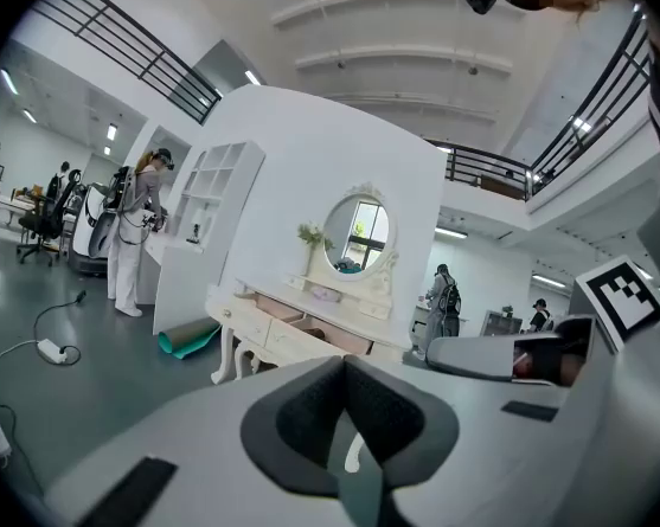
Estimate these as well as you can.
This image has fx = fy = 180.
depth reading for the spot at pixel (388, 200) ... 112.0 cm
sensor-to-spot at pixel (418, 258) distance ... 102.4 cm
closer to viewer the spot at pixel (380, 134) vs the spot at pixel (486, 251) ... the spot at pixel (380, 134)
